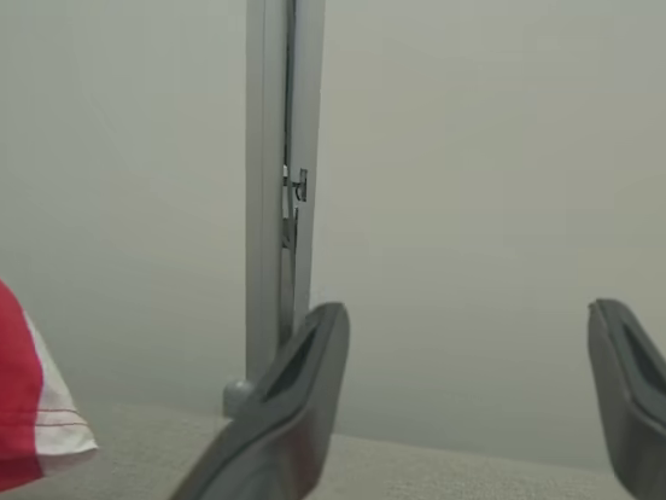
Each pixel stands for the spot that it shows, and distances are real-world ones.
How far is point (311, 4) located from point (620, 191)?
36.0cm

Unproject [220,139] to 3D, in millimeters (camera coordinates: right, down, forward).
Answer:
(-113, -115, 664)

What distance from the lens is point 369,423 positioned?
71.8 cm

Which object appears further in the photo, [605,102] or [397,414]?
[397,414]

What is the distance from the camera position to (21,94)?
27.89 inches

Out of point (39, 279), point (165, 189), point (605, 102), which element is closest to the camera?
point (605, 102)

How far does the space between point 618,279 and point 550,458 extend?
0.753 ft

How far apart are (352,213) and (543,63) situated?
0.822 ft

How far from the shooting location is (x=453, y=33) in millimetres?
577

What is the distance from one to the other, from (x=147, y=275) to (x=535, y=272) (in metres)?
0.435

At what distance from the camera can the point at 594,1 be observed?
0.530 metres

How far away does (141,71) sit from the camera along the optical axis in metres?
0.666

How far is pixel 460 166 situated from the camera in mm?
607

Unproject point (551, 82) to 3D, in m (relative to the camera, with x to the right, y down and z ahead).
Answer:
(0.213, -0.165, 0.559)

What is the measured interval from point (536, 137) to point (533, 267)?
5.40 inches

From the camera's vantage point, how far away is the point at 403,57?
0.597 metres

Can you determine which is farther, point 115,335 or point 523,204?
point 115,335

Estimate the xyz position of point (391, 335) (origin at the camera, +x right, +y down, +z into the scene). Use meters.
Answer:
(0.067, 0.097, 0.680)

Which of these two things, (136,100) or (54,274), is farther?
(54,274)

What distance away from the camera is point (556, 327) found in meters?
0.617

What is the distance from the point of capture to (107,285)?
74.7 centimetres

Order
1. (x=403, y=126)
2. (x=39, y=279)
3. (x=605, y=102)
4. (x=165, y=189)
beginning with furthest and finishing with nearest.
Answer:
(x=39, y=279)
(x=165, y=189)
(x=403, y=126)
(x=605, y=102)

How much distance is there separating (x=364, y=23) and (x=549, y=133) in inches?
8.37
